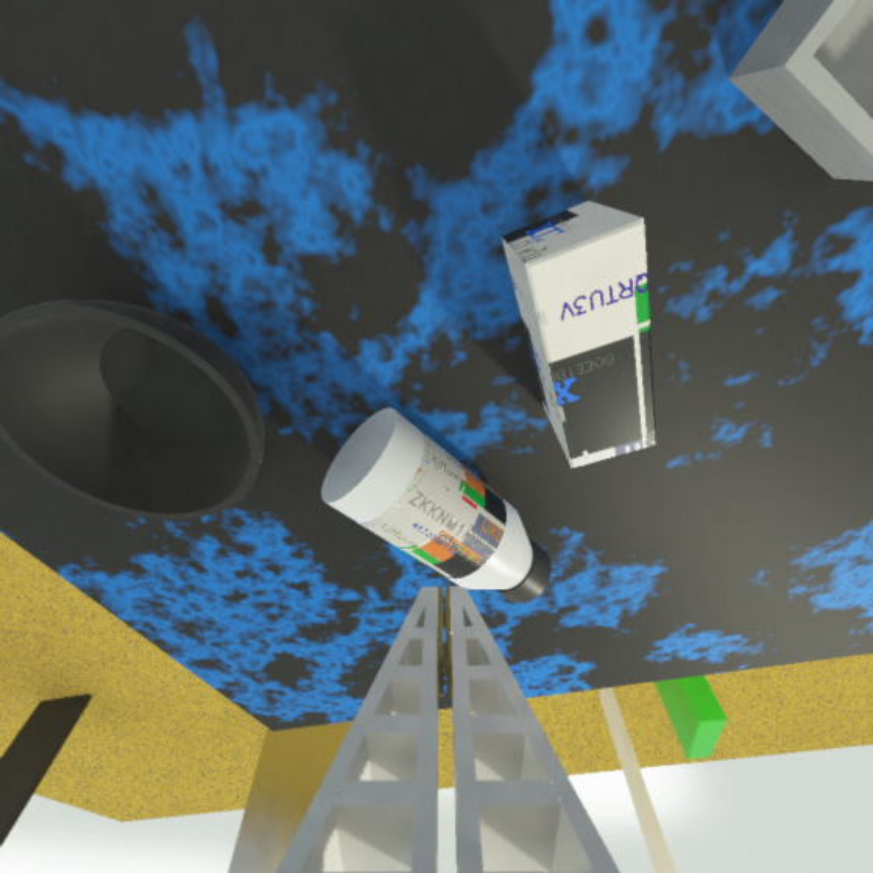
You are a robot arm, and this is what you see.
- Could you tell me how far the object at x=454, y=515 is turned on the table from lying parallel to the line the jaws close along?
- 47°.
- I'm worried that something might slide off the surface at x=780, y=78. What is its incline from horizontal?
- 90°.
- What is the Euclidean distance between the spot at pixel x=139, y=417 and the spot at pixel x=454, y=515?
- 129 millimetres.
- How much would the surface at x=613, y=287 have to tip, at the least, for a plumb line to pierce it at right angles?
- 0°.
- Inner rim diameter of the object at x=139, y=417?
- 75 millimetres.
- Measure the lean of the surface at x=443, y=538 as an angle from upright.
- 75°.
